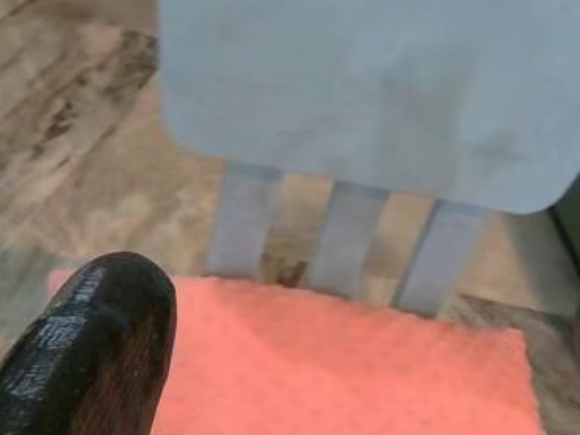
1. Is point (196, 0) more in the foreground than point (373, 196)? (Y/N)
Y.
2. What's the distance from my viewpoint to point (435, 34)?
17.1 inches.
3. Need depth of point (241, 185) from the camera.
19.8 inches.
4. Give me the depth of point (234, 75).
17.3 inches.
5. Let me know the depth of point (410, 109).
18.3 inches.
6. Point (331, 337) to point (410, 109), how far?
7.2 inches.
